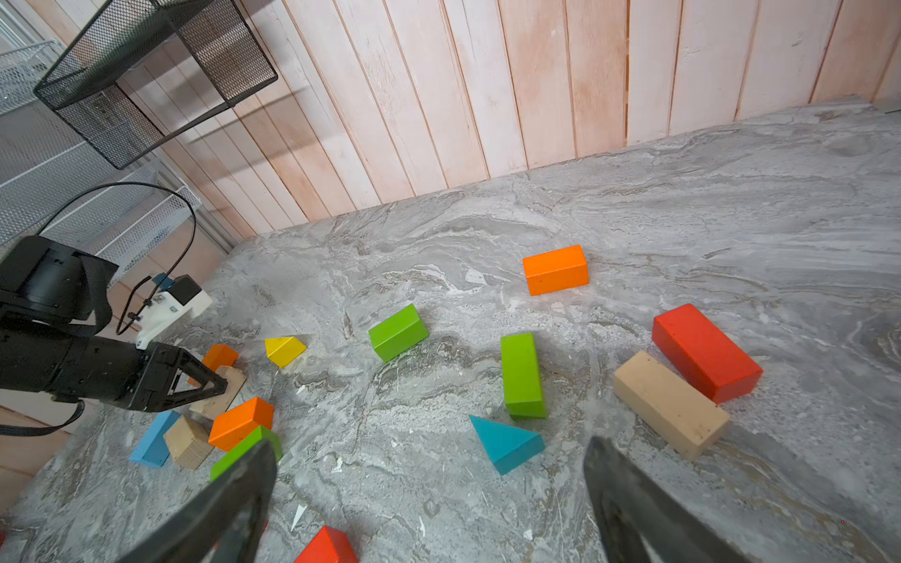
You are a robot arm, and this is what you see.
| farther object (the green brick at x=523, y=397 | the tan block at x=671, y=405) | The green brick |
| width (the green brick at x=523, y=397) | 3 cm |
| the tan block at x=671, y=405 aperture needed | 4 cm |
